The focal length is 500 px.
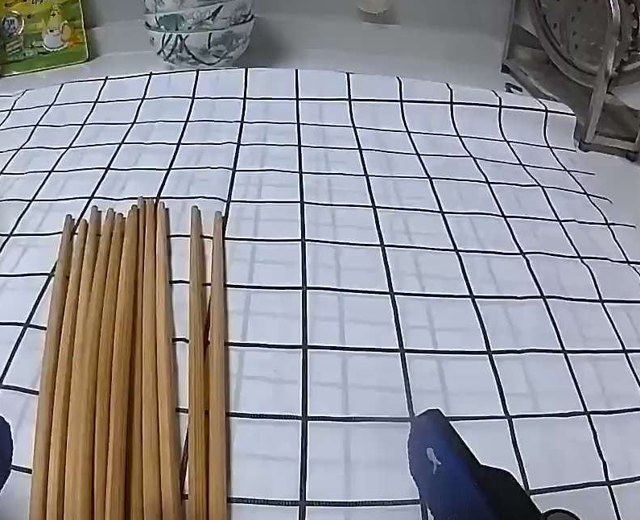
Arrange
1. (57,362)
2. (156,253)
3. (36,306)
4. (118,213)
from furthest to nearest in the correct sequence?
(118,213) > (156,253) > (36,306) > (57,362)

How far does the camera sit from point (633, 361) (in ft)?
0.79

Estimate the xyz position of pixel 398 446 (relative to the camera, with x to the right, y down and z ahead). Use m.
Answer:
(0.035, 0.076, 0.196)

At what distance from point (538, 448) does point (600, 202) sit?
24.9cm

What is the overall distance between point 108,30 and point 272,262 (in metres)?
0.46

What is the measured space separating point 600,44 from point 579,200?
0.624ft

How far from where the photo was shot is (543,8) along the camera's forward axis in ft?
1.62

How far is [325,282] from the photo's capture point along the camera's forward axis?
10.49 inches

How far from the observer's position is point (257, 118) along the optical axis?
41.2 centimetres

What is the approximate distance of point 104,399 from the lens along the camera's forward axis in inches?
7.45

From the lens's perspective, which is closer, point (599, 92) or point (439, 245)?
point (439, 245)

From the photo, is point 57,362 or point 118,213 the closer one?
point 57,362

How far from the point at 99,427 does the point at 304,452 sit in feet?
0.28

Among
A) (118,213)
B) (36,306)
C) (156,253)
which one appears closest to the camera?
(36,306)

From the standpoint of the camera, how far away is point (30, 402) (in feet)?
0.61

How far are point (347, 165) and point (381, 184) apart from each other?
34 mm

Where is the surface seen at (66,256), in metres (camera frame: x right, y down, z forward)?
(-0.145, -0.003, 0.258)

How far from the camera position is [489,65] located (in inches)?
23.89

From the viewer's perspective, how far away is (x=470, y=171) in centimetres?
37.3

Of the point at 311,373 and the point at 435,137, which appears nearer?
the point at 311,373

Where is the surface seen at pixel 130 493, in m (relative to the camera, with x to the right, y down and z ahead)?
(-0.068, 0.089, 0.162)

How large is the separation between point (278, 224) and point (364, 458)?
0.16 meters

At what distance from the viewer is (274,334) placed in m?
0.24
